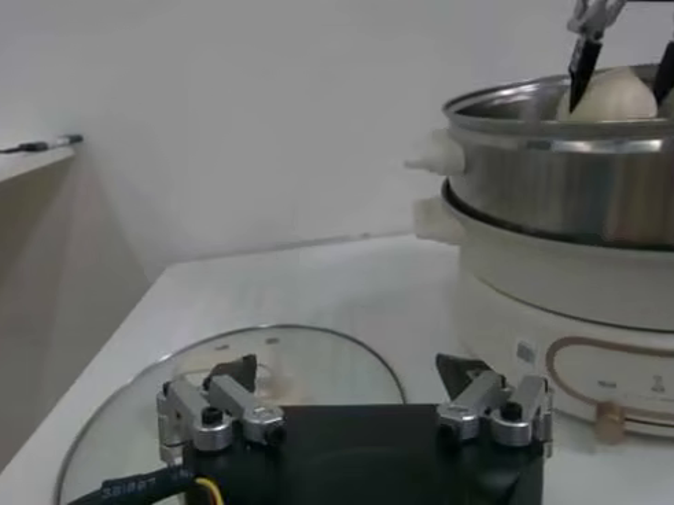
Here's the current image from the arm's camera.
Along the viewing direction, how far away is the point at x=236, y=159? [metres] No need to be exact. 0.68
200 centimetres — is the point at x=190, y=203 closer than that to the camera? Yes
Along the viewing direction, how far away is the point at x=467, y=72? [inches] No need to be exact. 25
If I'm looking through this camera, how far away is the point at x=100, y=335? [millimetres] 795
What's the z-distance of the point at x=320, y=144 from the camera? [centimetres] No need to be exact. 67
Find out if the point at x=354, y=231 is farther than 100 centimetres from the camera No
